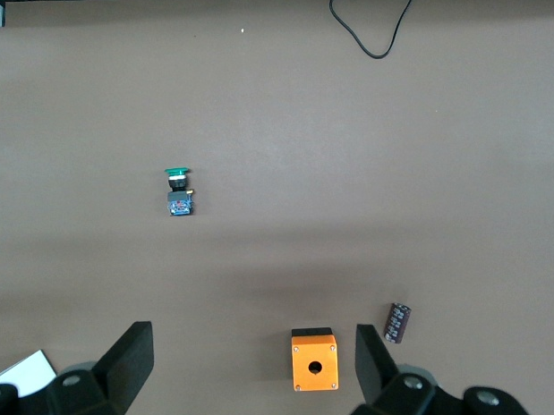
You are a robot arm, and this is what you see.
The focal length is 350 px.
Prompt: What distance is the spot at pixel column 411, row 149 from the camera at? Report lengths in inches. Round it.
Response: It's about 23 inches away.

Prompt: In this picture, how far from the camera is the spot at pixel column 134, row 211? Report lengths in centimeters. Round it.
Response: Looks like 60 centimeters.

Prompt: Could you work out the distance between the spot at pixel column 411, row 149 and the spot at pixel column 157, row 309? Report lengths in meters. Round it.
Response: Roughly 0.52 meters in a straight line.

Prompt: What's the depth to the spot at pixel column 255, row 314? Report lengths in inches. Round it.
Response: 24 inches or so.

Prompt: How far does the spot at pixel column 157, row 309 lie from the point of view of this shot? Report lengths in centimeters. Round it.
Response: Looks like 62 centimeters.

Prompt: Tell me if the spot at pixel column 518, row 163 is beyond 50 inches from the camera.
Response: Nope.

